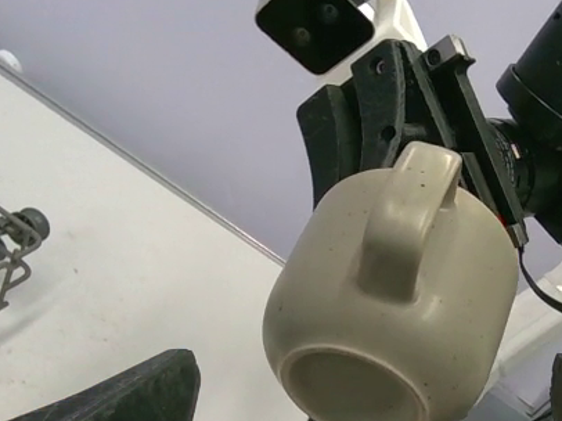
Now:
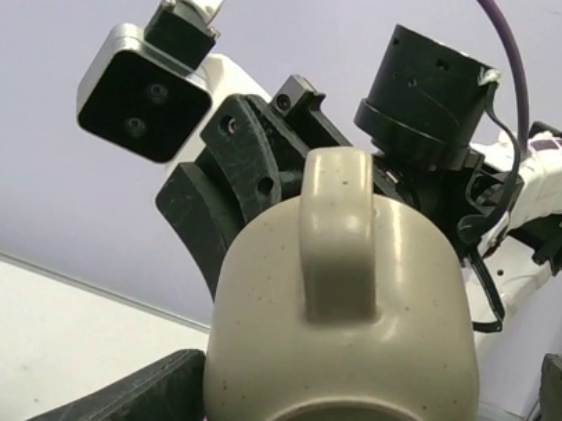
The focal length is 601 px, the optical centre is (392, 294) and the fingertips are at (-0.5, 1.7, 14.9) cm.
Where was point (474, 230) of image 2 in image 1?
out of view
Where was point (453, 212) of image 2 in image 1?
out of view
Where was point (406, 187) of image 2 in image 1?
[526, 163]
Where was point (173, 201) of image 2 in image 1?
[311, 117]
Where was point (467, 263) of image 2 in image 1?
out of view
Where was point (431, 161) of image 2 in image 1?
[559, 142]
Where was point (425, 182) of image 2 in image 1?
[549, 159]
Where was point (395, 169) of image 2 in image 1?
[521, 143]
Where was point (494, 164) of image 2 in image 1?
out of view
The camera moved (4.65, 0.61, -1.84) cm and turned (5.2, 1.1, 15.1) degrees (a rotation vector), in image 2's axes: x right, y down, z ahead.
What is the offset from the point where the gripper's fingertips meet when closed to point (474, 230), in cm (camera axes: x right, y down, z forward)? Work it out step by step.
Same point in image 1: out of view, so can't triangulate
Depth by eye ≈ 33.9 cm
Right of the camera = (x − centre x) × depth / focal length = (474 − 392) × 33.9 / 601 = 4.6 cm
Down from the camera = (y − centre y) × depth / focal length = (230 − 294) × 33.9 / 601 = -3.6 cm
From the fingertips = (right, down, depth) − fingertips = (4.6, -3.6, 33.9) − (-0.5, 1.7, 14.9) = (5.1, -5.3, 19.0) cm
Between the fingers? no
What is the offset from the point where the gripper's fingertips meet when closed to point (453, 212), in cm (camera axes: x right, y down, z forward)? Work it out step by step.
Same point in image 1: out of view, so can't triangulate
Depth by eye ≈ 33.7 cm
Right of the camera = (x − centre x) × depth / focal length = (453 − 392) × 33.7 / 601 = 3.4 cm
Down from the camera = (y − centre y) × depth / focal length = (212 − 294) × 33.7 / 601 = -4.6 cm
From the fingertips = (right, down, depth) − fingertips = (3.4, -4.6, 33.7) − (-0.5, 1.7, 14.9) = (3.9, -6.3, 18.8) cm
Between the fingers? no
